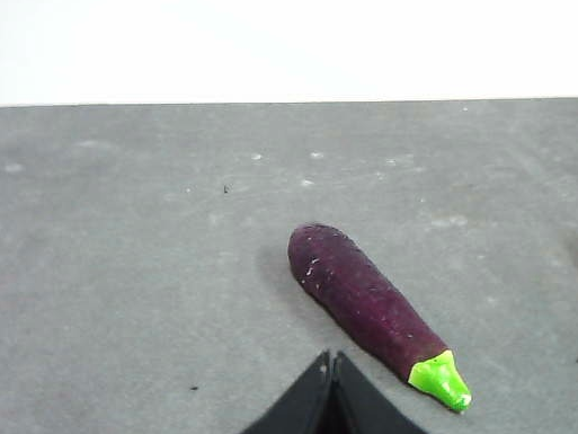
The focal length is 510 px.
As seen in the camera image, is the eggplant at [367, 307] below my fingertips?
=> no
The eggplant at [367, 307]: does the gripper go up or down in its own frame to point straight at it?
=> down
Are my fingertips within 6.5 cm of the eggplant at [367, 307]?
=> no
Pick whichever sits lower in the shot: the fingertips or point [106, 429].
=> point [106, 429]
